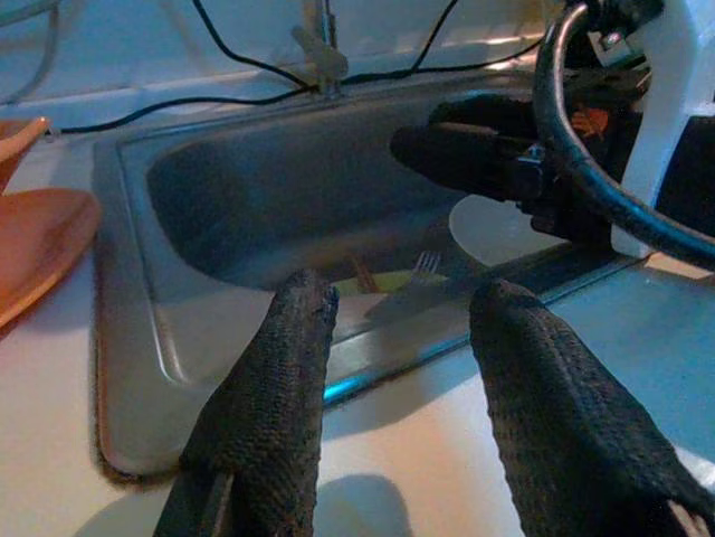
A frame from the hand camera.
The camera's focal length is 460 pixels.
<question>The fork seen at column 423, row 265 or the spot at column 444, row 373, which one's closer? Reply in plain English.</question>
<answer>Should be the spot at column 444, row 373.</answer>
<question>Say how far the fork seen at column 423, row 265 is from the spot at column 295, row 401. Reply in plain English.</question>
<answer>Close to 445 mm.</answer>
<question>Does the camera see the spot at column 608, row 380 from a shorter distance than the spot at column 165, row 470?</question>
<answer>yes</answer>
<question>Compute the norm of the vector from the spot at column 444, row 373 to the spot at column 608, row 380. Reply in plain English.</question>
<answer>Roughly 81 mm.</answer>
<question>quick q: the spot at column 694, row 39 farther from cam than the spot at column 295, row 401?</question>
<answer>yes</answer>
<question>What's the camera's distance to the spot at column 690, row 159? Reply in plain English.</question>
<answer>Depth: 132 mm.</answer>
